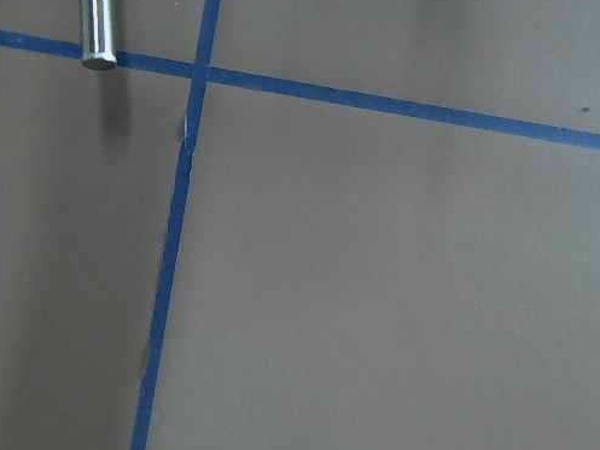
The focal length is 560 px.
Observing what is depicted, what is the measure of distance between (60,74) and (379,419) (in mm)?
310

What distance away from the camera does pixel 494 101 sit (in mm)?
373

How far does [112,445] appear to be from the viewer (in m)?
0.371

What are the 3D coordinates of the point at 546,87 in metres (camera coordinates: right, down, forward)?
(0.166, -0.093, 0.374)

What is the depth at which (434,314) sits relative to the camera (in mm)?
376

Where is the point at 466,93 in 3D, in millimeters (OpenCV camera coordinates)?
(112, -88, 372)

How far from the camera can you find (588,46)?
0.374 metres

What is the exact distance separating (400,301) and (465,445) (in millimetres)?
108

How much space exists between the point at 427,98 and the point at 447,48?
1.40 inches

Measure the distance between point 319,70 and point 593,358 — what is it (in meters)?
0.270

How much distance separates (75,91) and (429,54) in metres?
0.234

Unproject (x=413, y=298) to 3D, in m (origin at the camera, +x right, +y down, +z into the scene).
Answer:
(0.076, 0.049, 0.375)

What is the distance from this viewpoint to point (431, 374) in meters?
0.378

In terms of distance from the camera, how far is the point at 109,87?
0.362 metres

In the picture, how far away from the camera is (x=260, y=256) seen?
1.214 ft

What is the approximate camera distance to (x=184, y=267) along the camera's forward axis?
368 millimetres

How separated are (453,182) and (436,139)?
0.031 m

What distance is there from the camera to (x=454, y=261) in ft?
1.232
